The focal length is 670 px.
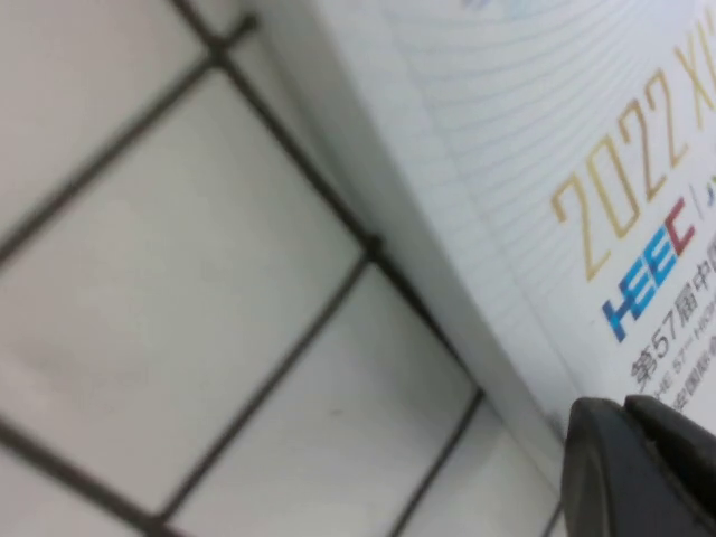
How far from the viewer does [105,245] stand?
0.314 feet

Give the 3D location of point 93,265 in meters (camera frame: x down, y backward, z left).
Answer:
(-0.002, -0.095, 0.036)

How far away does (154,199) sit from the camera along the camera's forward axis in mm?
100

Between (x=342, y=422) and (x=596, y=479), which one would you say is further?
(x=342, y=422)

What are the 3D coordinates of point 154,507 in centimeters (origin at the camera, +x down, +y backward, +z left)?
(3.4, -10.1, 3.0)

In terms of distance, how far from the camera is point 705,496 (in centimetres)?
8.5

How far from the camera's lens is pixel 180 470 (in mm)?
104

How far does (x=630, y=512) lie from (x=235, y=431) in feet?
0.197

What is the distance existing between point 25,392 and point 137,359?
1.5cm

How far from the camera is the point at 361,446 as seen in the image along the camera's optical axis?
0.415 feet

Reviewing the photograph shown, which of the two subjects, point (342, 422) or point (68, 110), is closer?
point (68, 110)

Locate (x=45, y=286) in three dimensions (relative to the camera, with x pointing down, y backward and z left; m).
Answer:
(0.001, -0.091, 0.041)

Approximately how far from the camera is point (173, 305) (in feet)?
0.335

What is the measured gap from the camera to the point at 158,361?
101 millimetres

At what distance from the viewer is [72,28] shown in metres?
0.092

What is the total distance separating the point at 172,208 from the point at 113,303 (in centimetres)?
1.7

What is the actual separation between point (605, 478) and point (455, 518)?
0.197 ft

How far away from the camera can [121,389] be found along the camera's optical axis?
0.322ft
